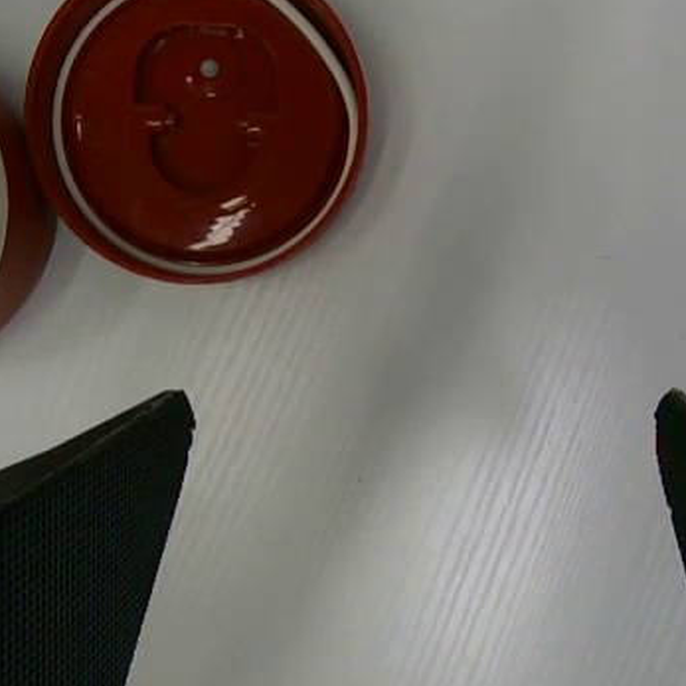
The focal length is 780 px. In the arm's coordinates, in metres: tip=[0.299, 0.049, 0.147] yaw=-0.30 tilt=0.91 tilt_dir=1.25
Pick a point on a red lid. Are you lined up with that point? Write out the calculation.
Red lid: pixel (196, 111)
Where the gripper would land if it went straight down: (411, 366)
Offset right in the image ≈ -0.077 m
Offset up in the image ≈ 0.090 m
Image right, in the arm's axes = (cos(yaw), sin(yaw)) = (cos(-0.30), sin(-0.30)) = (0.955, -0.296)
Image up, in the arm's axes = (-sin(yaw), cos(yaw)) = (0.296, 0.955)
Move = offset right · image right + offset up · image up = -0.077 · (0.955, -0.296) + 0.090 · (0.296, 0.955) = (-0.047, 0.109) m
Target = tip + move = (0.299, 0.049) + (-0.047, 0.109) = (0.252, 0.158) m
Distance to move = √((-0.047)² + 0.109²) = 0.119 m
Lined up (within 0.02 m)? 0.119 ≥ 0.02, so no
